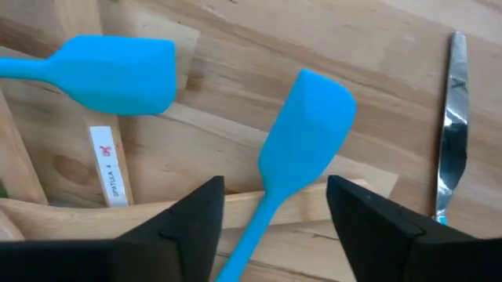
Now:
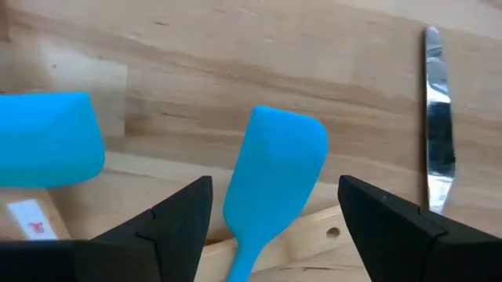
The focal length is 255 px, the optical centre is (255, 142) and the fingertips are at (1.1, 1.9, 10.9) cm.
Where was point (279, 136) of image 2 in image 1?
[316, 99]
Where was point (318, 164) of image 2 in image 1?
[344, 131]
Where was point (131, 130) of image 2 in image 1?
[190, 85]
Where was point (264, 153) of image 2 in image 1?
[301, 112]
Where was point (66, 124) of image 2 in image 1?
[151, 65]
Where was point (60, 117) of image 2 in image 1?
[149, 59]
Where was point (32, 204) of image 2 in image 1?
[107, 131]
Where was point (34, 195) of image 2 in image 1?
[109, 122]
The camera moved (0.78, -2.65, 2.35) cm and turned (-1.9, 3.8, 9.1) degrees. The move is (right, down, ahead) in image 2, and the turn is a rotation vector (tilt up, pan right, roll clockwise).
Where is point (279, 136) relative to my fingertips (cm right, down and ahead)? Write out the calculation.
Match in image 1: (316, 99)
Lens distortion: small
Corrected for the turn = (316, 99) rotated by (1.9, -3.8, -9.1) degrees = (291, 83)
Parallax in y = 83 - 136 = -53 px
Pixels from centre = 83 - 142 = -59 px
Depth = (focal length * move down - pixels from centre * move ahead) / parallax = (255 * (-2.65) - (-59) * 2.35) / (-53) = (-675.75 - (-138.65)) / (-53) = -537.1 / (-53) = 10.1 cm
Right of the camera = (x - centre x) * depth / focal length = (279 - 255) * 10.1 / 255 = 1.0 cm
Down from the camera = (y - centre y) * depth / focal length = (136 - 142) * 10.1 / 255 = -0.2 cm
From the fingertips = (right, down, depth) - fingertips = (1.0, -0.2, 10.1) - (1.1, 1.9, 10.9) = (-0.1, -2.1, -0.8) cm
Would closing now pinch that exact spot? no
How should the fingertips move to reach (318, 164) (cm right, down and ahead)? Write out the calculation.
Match in image 1: (344, 131)
Lens distortion: small
Corrected for the turn = (344, 131) rotated by (1.9, -3.8, -9.1) degrees = (322, 110)
Parallax in y = 110 - 164 = -54 px
Pixels from centre = 110 - 142 = -32 px
Depth = (focal length * move down - pixels from centre * move ahead) / parallax = (255 * (-2.65) - (-32) * 2.35) / (-54) = (-675.75 - (-75.2)) / (-54) = -600.55 / (-54) = 11.1 cm
Right of the camera = (x - centre x) * depth / focal length = (318 - 255) * 11.1 / 255 = 2.7 cm
Down from the camera = (y - centre y) * depth / focal length = (164 - 142) * 11.1 / 255 = 1.0 cm
From the fingertips = (right, down, depth) - fingertips = (2.7, 1.0, 11.1) - (1.1, 1.9, 10.9) = (1.6, -0.9, 0.2) cm
Would closing now pinch that exact spot? yes
